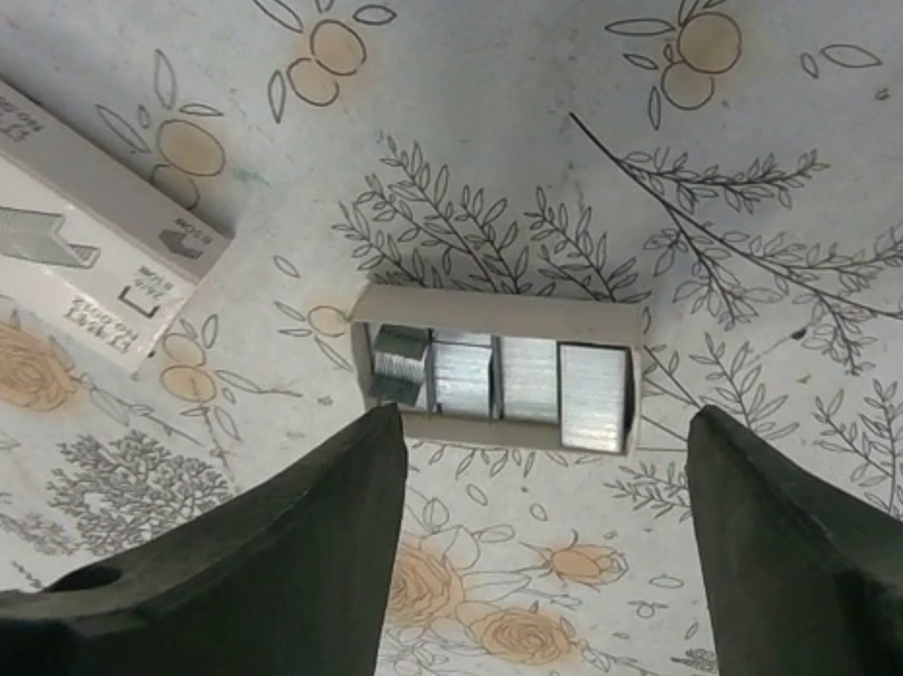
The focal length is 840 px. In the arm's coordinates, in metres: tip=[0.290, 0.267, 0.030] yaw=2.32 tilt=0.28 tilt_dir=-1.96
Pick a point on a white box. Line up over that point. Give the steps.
White box: pixel (0, 190)
Spot straight below the gripper: (553, 373)
Gap right in the picture: about -0.097 m
Gap up in the picture: about 0.037 m
Picture right, in the arm's axes = (cos(yaw), sin(yaw)) = (cos(2.32), sin(2.32)) = (-0.681, 0.732)
Picture up, in the arm's axes = (-sin(yaw), cos(yaw)) = (-0.732, -0.681)
Move = gap right * picture right + gap up * picture up = -0.097 * (-0.681, 0.732) + 0.037 * (-0.732, -0.681) = (0.039, -0.096) m
Goal = tip + move = (0.290, 0.267) + (0.039, -0.096) = (0.329, 0.171) m
Distance to move = sqrt(0.039^2 + (-0.096)^2) = 0.104 m
Already lined up (within 0.02 m)? 0.104 >= 0.02, so no
